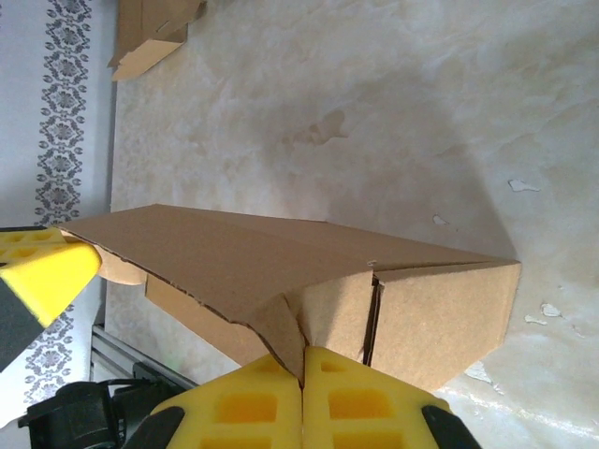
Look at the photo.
- Is the spot at column 121, row 325 more distant from the camera than 110 centimeters?
- No
- Find the real distance, not the image one, between the flap there located at column 291, row 338 and the spot at column 533, row 180. Use cm.
- 19.5 centimeters
- The flap there located at column 291, row 338 — depth, in cm?
- 8.1 centimeters
- distance the box located at column 282, row 267 and the spot at column 471, row 269
Use cm.
- 9.1 centimeters
- Does the box located at column 282, row 267 fall at a range of less than 19 centimeters from the camera?
- Yes
- I'd like the distance from the camera to the spot at column 134, row 90. Use cm.
- 62.3 centimeters
- What's the depth of the spot at column 575, row 335 in this frame, in cm?
- 19.3 centimeters
- Quick one: depth of the spot at column 533, row 180, in cm?
- 21.0 centimeters
